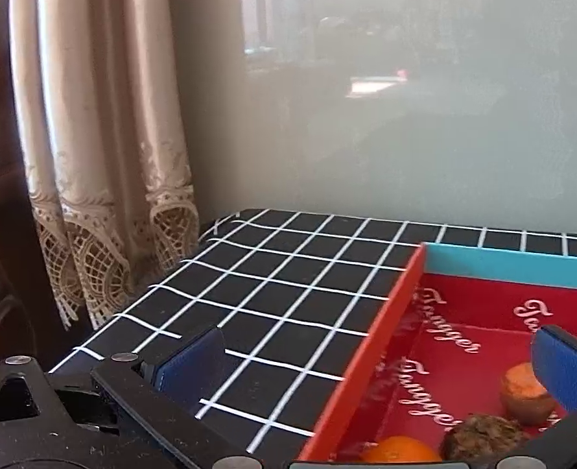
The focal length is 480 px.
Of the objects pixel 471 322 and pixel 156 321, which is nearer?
pixel 471 322

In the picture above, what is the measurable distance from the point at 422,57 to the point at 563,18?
147mm

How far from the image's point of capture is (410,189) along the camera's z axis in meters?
0.504

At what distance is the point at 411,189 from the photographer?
50.3 centimetres

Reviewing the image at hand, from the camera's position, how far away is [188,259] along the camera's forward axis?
0.426 meters

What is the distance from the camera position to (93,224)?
1.707 feet

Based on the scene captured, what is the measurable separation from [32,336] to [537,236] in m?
0.666

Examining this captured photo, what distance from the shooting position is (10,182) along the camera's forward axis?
22.11 inches

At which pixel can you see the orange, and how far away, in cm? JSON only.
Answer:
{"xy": [403, 449], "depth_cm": 17.2}

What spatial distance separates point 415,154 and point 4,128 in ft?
1.780

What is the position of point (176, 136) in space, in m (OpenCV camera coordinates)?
(-0.133, -0.111, 0.544)

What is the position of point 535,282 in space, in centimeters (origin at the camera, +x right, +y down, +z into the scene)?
(14.8, 3.1, 26.4)

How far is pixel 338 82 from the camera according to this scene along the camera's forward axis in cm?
49.7

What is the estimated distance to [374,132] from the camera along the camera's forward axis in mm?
500

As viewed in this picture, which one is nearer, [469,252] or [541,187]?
[469,252]

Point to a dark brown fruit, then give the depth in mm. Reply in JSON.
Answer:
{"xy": [484, 432], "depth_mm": 180}

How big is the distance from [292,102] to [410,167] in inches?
5.94

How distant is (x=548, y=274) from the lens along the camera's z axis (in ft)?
0.849

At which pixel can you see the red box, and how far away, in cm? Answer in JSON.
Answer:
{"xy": [380, 368], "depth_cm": 22.4}

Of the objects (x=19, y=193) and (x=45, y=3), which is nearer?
(x=45, y=3)
